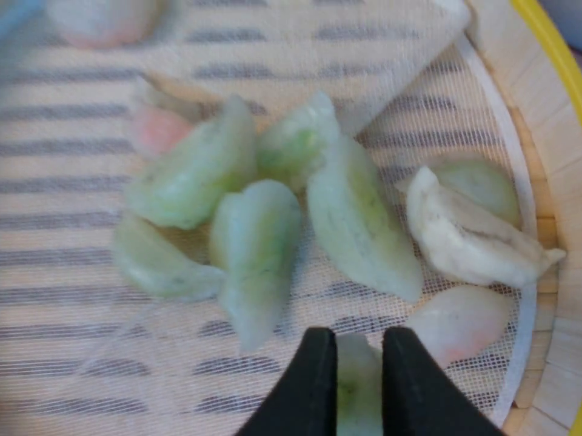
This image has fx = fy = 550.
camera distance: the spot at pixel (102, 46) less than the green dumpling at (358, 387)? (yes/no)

no

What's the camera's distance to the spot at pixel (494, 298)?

18cm

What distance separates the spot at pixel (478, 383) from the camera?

18cm

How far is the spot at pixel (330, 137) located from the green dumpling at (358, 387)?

9cm

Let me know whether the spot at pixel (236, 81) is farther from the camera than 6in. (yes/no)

yes

